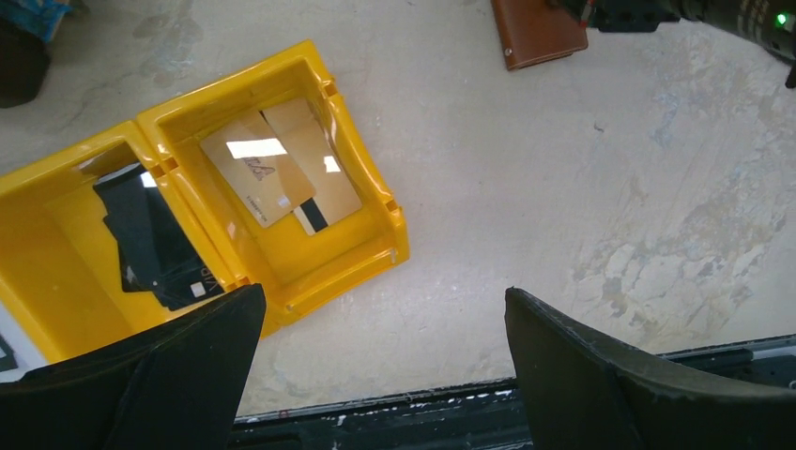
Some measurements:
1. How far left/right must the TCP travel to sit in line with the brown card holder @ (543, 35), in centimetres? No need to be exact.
13cm right
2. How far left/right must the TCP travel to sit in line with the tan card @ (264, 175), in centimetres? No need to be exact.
11cm left
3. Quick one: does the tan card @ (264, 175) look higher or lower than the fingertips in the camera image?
higher
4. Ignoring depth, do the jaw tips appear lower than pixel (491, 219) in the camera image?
yes
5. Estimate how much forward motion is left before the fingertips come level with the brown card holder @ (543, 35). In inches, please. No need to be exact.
approximately 11in
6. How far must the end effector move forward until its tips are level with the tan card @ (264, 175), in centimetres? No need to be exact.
approximately 17cm
